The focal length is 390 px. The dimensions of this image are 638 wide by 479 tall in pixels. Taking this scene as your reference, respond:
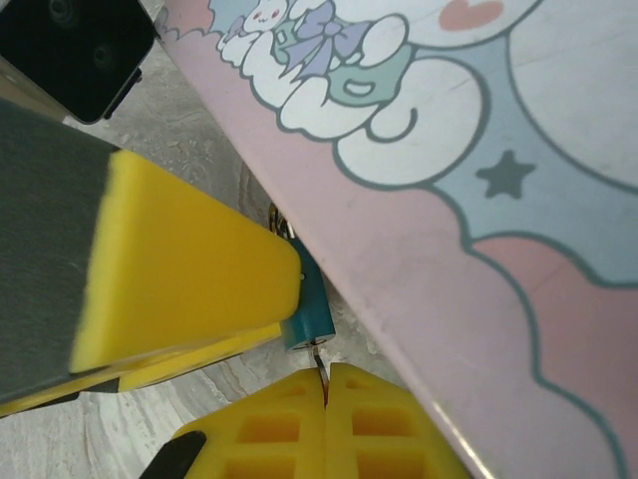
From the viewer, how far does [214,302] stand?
6.7 centimetres

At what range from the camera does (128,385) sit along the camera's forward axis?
113 millimetres

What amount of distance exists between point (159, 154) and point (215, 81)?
198mm

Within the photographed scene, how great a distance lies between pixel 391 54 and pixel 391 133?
0.055 feet

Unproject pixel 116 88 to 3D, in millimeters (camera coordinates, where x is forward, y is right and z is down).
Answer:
(133, -70, -52)

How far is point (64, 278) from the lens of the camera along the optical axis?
56 mm

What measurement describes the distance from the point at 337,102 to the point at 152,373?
0.089 m

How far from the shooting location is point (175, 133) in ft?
0.904

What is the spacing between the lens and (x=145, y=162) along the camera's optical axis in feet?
0.205

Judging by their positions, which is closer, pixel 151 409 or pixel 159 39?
pixel 159 39

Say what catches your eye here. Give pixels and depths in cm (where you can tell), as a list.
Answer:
- key [320, 362]
- padlock [312, 310]: 10.6 cm

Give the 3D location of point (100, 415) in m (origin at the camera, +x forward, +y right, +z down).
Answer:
(0.200, -0.114, 0.091)

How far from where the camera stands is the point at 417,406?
0.232ft

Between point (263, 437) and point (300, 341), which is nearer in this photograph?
point (263, 437)

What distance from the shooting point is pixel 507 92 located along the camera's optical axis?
0.177 feet

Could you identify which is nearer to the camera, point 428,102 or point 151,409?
point 428,102

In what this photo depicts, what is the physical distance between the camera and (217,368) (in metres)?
0.167
